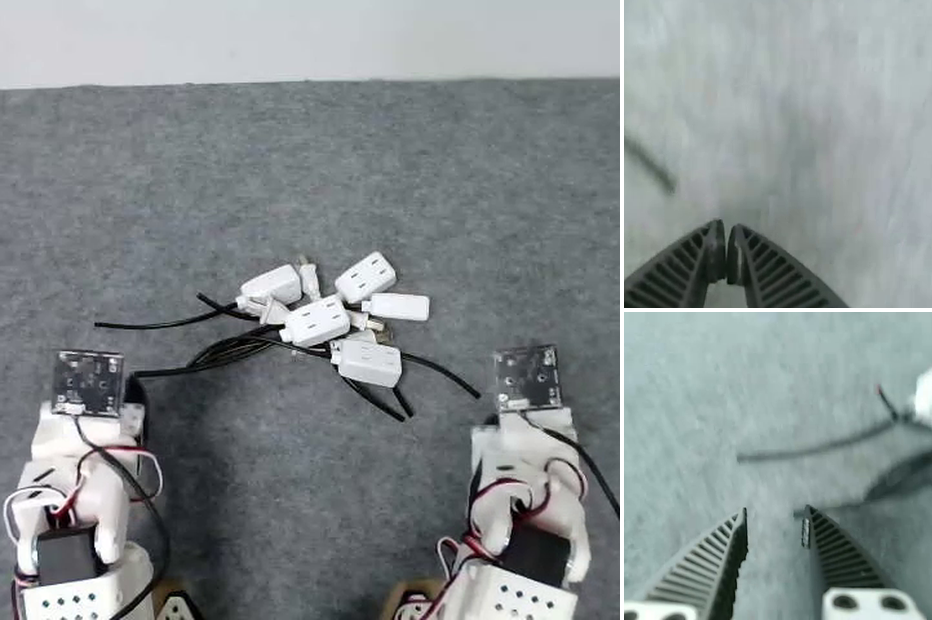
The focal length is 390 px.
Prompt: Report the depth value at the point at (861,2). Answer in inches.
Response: 8.8 in

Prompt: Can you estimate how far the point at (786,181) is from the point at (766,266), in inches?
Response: 2.8 in

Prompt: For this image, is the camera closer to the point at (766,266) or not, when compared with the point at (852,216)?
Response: Yes

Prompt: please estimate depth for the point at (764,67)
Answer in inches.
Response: 7.5 in

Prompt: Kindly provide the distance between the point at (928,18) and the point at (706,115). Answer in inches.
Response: 5.9 in

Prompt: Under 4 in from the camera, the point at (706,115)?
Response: No

